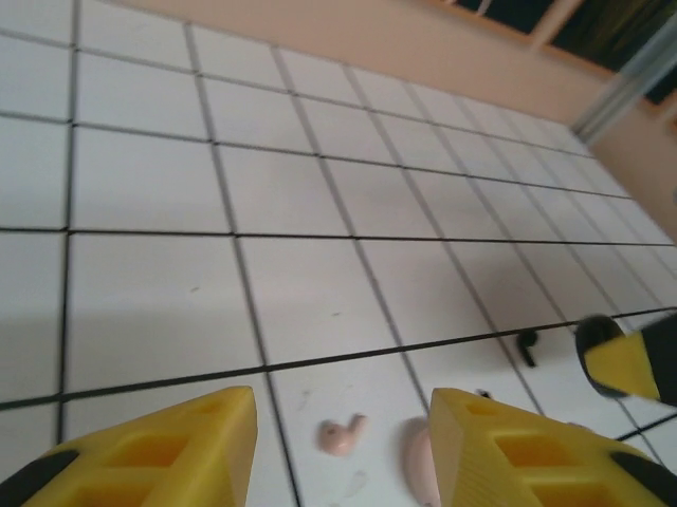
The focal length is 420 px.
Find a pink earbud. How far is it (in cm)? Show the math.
Position in the image: (336, 440)
Edges: (326, 423), (356, 440)
Apparent size = √((356 − 326)² + (440 − 423)²) = 34 px
Physical size ≈ 2.0 cm
Distance = focal length × physical size ÷ apparent size = 420 × 2.0 ÷ 34 = 24.7 cm
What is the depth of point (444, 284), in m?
0.355
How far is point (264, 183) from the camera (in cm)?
34.1
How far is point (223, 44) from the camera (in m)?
0.453
